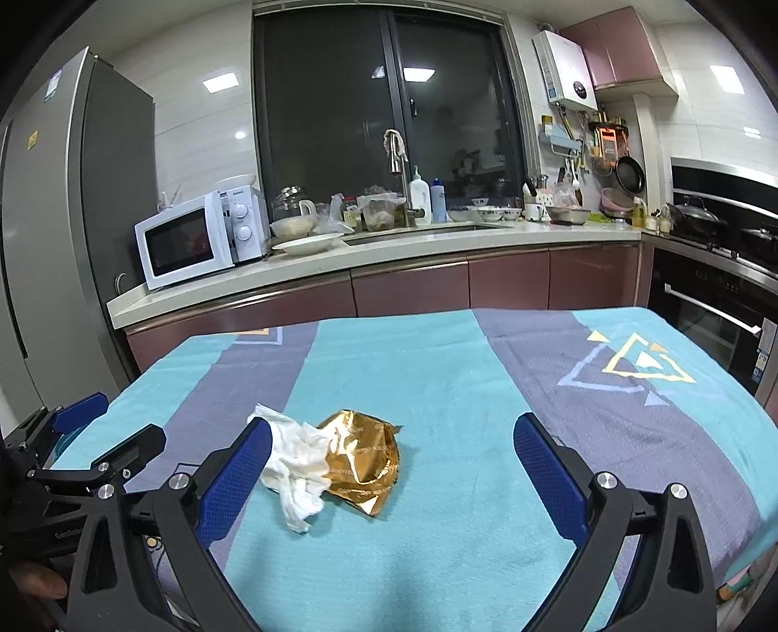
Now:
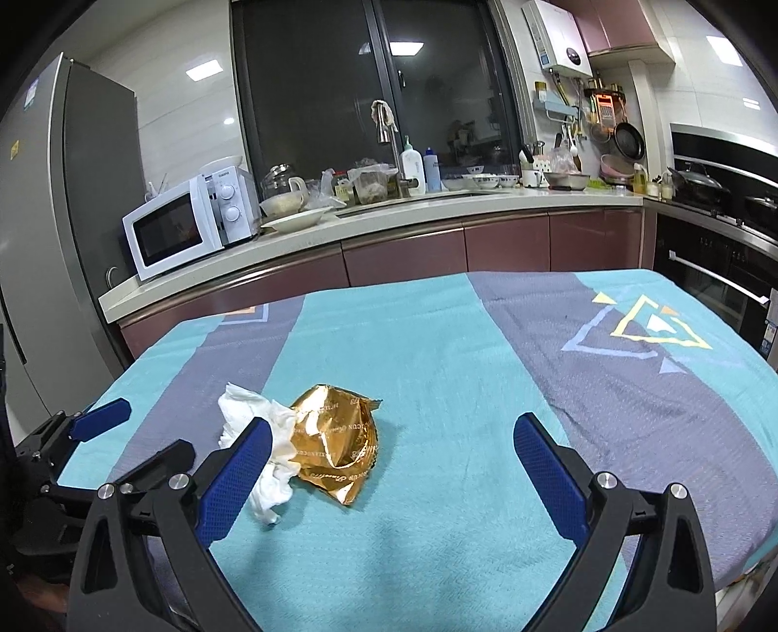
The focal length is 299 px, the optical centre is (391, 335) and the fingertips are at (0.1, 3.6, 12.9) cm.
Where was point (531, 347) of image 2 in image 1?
[530, 381]
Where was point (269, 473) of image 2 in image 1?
[301, 487]
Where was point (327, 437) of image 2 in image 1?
[352, 457]
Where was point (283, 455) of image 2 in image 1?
[316, 471]
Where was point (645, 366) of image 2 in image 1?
[632, 399]
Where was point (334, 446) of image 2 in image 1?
[359, 465]
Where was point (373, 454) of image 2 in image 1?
[395, 472]
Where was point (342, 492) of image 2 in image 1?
[367, 504]
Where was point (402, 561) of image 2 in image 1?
[422, 562]
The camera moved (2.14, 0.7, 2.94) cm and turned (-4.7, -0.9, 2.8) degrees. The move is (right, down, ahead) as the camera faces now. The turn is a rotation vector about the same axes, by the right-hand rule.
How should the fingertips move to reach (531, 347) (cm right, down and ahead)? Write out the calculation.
Same point in image 1: (530, 381)
Lens distortion: small
Without the rotation = (530, 381) rotated by (4.7, 0.9, -2.8) degrees = (536, 349)
Shift in x = 536 - 531 = 5 px, too small to triangulate
Estimated depth ≈ 25.8 cm
Right of the camera ≈ 13.1 cm
Down from the camera ≈ 1.1 cm
From the fingertips = (right, down, depth) - fingertips = (13.1, 1.1, 25.8) - (0.1, 3.6, 12.9) = (13.0, -2.5, 12.9) cm
Between the fingers? no
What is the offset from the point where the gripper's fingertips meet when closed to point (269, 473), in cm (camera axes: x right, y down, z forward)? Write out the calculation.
Same point in image 1: (301, 487)
Lens distortion: too large to triangulate
Estimated depth ≈ 16.1 cm
Right of the camera ≈ -7.6 cm
Down from the camera ≈ 8.6 cm
From the fingertips = (right, down, depth) - fingertips = (-7.6, 8.6, 16.1) - (0.1, 3.6, 12.9) = (-7.7, 5.0, 3.2) cm
Between the fingers? no
